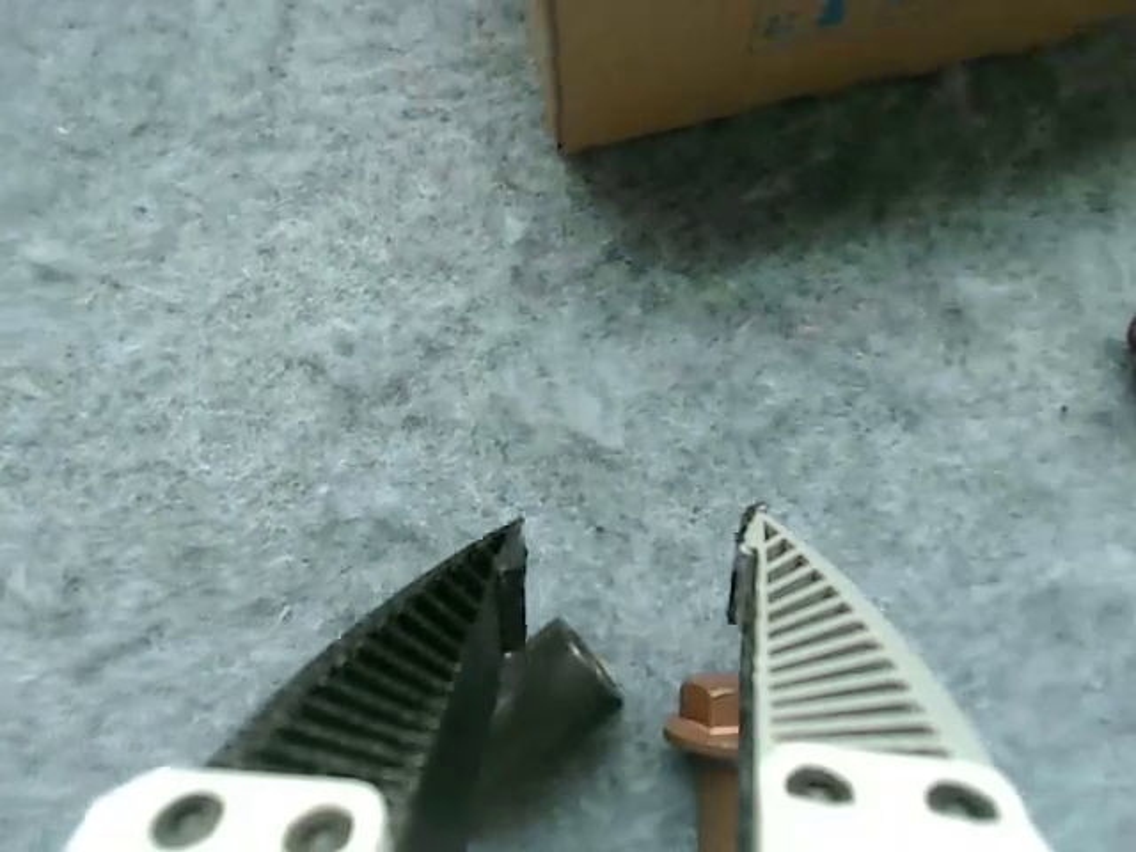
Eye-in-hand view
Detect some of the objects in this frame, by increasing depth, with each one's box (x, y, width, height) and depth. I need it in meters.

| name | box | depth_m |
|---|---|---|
| copper hex bolt | [664, 673, 76, 179] | 0.123 |
| black cylinder | [481, 619, 142, 176] | 0.125 |
| brown cardboard box | [529, 0, 607, 151] | 0.130 |

